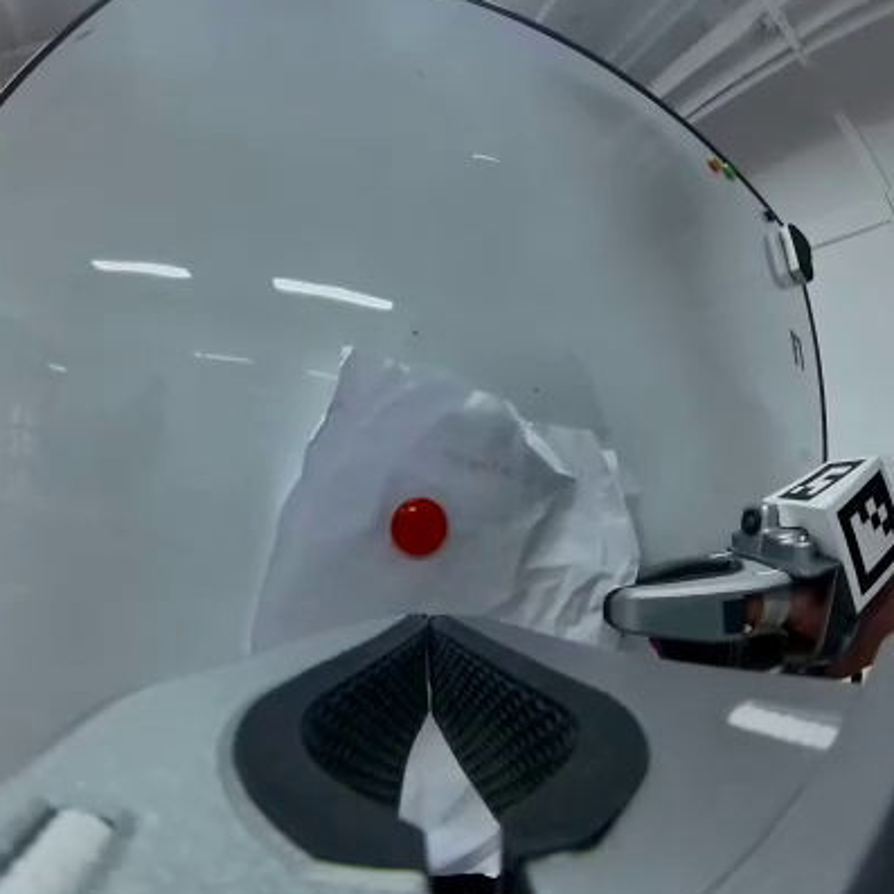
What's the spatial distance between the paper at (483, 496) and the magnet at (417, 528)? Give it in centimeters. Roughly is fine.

4

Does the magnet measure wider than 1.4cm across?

yes

